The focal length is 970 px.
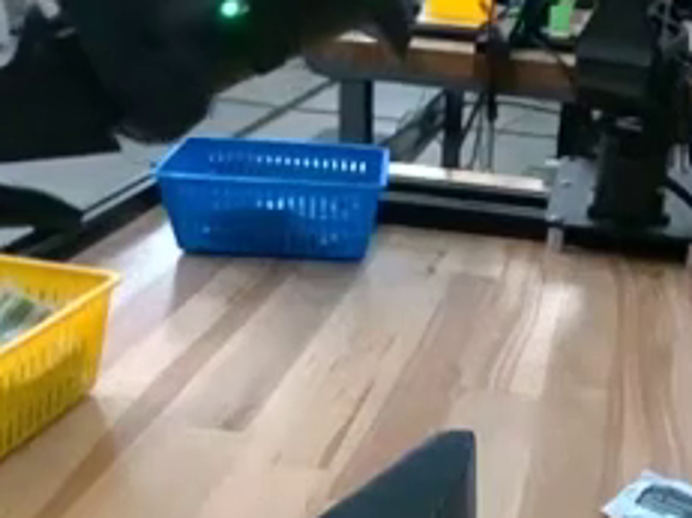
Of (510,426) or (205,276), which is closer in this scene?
(510,426)

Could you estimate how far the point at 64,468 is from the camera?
0.45 m

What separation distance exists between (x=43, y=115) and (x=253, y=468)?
17.0cm

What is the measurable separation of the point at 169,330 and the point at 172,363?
4.3cm

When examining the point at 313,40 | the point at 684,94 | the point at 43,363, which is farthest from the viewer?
the point at 684,94

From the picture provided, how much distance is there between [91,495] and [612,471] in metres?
0.23

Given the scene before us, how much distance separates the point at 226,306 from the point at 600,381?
0.24m

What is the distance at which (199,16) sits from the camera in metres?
0.40

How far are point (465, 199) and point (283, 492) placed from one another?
0.42 m

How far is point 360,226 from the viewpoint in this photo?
0.69 meters

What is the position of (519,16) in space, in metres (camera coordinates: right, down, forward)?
(0.235, -0.326, 1.311)

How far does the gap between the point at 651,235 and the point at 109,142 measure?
1.462 ft

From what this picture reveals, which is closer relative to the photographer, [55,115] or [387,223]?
[55,115]

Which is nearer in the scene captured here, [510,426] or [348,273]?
[510,426]

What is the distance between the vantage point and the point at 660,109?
0.69m

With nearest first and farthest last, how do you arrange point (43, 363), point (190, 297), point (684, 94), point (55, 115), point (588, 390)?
point (55, 115), point (43, 363), point (588, 390), point (190, 297), point (684, 94)

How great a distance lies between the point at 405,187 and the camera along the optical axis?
32.18 inches

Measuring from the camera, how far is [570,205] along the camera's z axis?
75.6 centimetres

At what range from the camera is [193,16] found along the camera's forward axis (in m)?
0.40

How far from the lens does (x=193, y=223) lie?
2.301ft

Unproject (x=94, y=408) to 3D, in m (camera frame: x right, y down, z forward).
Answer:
(-0.119, 0.074, 0.503)

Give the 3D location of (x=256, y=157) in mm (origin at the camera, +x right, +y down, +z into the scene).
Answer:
(-61, -73, 748)

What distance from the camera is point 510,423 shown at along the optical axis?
484 mm
